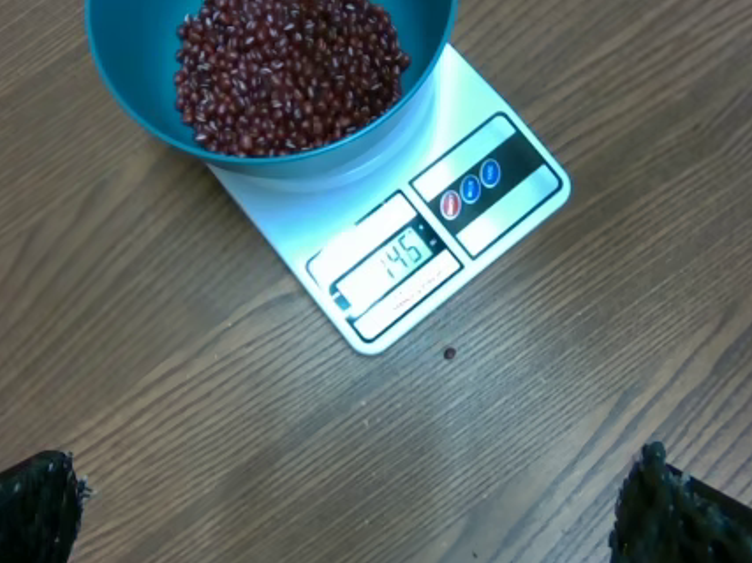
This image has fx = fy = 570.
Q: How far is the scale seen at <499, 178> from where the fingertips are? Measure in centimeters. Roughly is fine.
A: About 25 centimeters.
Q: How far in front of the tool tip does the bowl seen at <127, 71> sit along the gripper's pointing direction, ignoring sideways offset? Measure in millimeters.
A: It's 215 millimeters.
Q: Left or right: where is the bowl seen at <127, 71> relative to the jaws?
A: Left, as far as I can tell.
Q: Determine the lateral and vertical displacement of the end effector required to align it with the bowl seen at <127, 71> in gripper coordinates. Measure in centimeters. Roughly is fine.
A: Shift 11 centimeters to the left and 4 centimeters up.
